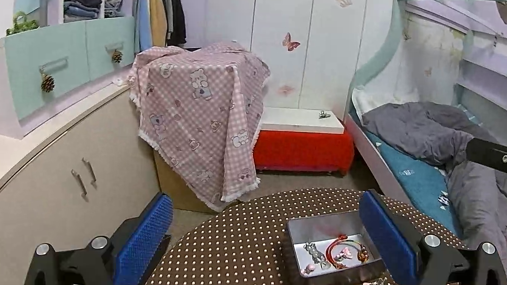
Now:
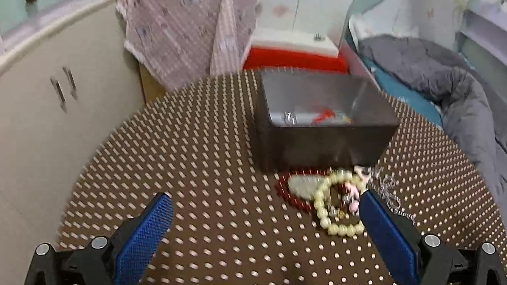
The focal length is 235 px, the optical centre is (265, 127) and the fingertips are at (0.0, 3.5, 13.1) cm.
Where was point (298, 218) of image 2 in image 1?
out of view
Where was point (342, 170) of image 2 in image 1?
out of view
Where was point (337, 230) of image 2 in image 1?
out of view
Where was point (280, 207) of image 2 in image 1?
out of view
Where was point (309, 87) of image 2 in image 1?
[325, 220]
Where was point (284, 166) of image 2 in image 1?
out of view
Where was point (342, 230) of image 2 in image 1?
out of view
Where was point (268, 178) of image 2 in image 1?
out of view
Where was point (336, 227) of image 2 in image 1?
out of view
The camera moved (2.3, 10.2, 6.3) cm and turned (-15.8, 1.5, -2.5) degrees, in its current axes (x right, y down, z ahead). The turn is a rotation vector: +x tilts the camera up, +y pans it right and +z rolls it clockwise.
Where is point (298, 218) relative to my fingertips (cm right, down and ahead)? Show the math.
In image 1: out of view, so can't triangulate
Depth ≈ 19.7 cm
Right of the camera ≈ 2.9 cm
Down from the camera ≈ 8.1 cm
From the fingertips = (right, down, depth) - fingertips = (2.9, 8.1, 19.7) - (0.0, 3.5, 13.1) = (2.9, 4.6, 6.6) cm
Between the fingers? no
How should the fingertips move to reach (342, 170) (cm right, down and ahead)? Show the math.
In image 1: out of view, so can't triangulate
Depth ≈ 24.1 cm
Right of the camera ≈ 8.4 cm
Down from the camera ≈ 4.6 cm
From the fingertips = (right, down, depth) - fingertips = (8.4, 4.6, 24.1) - (0.0, 3.5, 13.1) = (8.4, 1.1, 11.0) cm
Between the fingers? no
